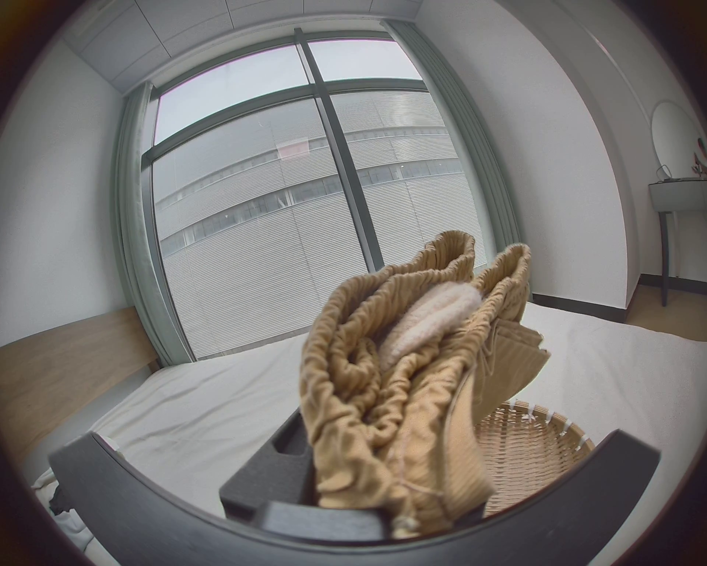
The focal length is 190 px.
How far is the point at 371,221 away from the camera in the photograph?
3.486ft

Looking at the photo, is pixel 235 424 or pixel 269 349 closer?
pixel 235 424

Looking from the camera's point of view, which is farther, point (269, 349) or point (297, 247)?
point (297, 247)

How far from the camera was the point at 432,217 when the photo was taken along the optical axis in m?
1.13

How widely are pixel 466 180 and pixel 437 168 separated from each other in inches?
9.02

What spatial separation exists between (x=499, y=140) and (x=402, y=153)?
74.5cm

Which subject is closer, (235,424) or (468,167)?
(235,424)

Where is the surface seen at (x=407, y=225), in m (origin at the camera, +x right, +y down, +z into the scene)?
(0.338, -0.354, 1.121)

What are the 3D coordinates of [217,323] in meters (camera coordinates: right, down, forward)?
(-0.886, 0.265, 1.087)

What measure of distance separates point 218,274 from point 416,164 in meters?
1.48

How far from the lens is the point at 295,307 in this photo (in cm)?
115.1

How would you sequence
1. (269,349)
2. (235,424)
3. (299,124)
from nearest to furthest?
(235,424) < (269,349) < (299,124)

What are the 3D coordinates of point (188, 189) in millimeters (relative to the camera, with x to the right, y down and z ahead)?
(-1156, -664, 1001)

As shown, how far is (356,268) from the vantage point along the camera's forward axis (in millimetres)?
1199

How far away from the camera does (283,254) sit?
1.13 meters

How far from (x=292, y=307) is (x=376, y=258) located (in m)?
0.59

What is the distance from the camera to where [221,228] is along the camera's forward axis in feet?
3.49

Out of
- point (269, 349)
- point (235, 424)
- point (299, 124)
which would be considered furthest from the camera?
point (299, 124)

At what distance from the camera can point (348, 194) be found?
1.08m

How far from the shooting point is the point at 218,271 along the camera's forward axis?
1076 mm

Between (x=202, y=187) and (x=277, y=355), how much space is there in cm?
121.9

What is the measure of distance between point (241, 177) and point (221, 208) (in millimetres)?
238

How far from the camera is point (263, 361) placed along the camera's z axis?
2.574 feet
